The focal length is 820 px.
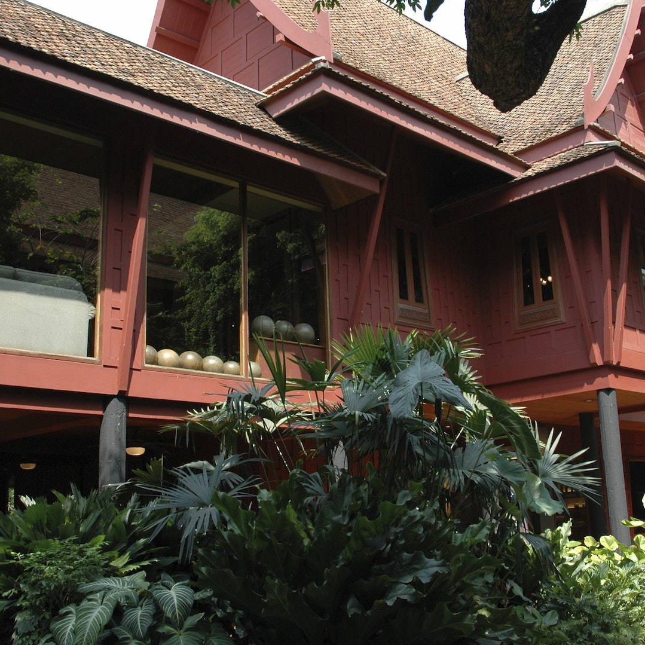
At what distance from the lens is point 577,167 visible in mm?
11639

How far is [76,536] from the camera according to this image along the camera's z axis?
6.11m

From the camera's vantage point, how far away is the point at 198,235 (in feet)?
33.9

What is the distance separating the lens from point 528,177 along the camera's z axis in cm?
1219

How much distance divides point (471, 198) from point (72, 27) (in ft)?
20.7

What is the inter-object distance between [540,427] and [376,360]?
33.1 ft

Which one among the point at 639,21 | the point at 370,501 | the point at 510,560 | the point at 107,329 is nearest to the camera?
the point at 370,501

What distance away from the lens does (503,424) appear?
277 inches

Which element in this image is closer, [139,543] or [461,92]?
[139,543]

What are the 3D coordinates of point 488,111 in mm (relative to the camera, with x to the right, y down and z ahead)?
(3027, -3844, 14932)

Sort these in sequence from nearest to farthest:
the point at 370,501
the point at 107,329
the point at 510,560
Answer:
the point at 370,501
the point at 510,560
the point at 107,329

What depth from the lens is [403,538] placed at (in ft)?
18.1

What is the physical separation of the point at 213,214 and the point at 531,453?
210 inches

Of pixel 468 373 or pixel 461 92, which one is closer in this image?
pixel 468 373

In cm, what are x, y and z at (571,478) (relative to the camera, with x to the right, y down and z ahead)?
(214, 134, 703)

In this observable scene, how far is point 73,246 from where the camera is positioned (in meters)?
9.08

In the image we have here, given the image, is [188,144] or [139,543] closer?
[139,543]

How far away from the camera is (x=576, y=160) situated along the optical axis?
38.0ft

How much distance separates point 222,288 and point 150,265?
1.03 metres

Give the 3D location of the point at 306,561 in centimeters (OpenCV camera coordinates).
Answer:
(-10, 156, 541)

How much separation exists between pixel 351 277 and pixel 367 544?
21.8ft

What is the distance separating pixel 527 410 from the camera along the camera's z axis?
46.8 feet

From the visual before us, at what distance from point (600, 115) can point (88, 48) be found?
756cm
